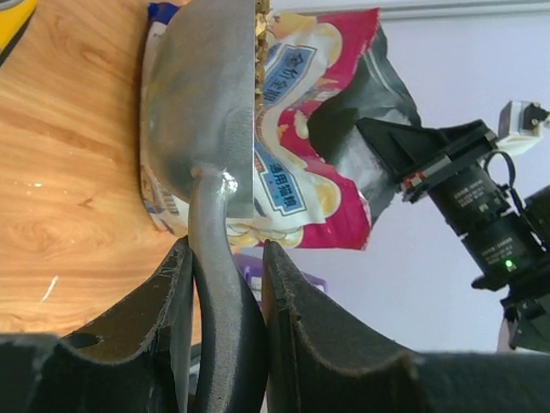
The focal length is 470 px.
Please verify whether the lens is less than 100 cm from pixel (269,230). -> Yep.
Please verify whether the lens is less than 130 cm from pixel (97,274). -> Yep.
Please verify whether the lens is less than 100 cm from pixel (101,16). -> Yep.
